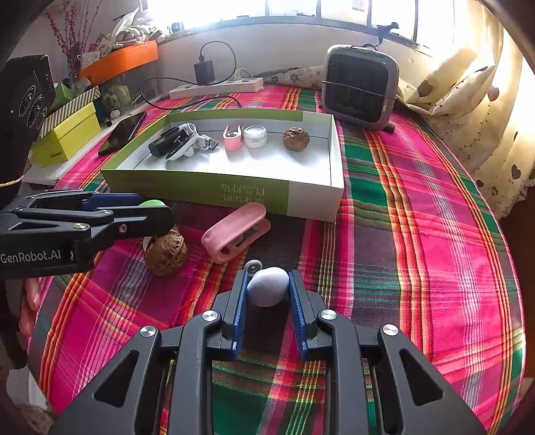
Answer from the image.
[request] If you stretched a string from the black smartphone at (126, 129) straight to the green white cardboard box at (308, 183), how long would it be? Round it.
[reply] Just about 39 cm.
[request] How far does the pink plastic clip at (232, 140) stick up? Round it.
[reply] Its top is 2 cm up.
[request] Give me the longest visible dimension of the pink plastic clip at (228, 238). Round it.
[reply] 5 cm end to end.
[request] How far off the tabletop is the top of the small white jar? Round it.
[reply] Its top is 2 cm up.
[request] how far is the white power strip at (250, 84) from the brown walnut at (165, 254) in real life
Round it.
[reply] 45 cm or so.
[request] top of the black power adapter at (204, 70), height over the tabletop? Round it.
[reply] Its top is 9 cm up.
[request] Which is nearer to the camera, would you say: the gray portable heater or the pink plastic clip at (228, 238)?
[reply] The pink plastic clip, I think.
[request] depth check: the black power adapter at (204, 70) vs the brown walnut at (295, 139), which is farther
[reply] Looks like the black power adapter.
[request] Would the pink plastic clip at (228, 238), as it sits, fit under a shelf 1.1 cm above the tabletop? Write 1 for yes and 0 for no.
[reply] 0
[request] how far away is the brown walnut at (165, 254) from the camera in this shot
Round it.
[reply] Depth: 12 cm.
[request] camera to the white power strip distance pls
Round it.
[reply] About 40 cm.
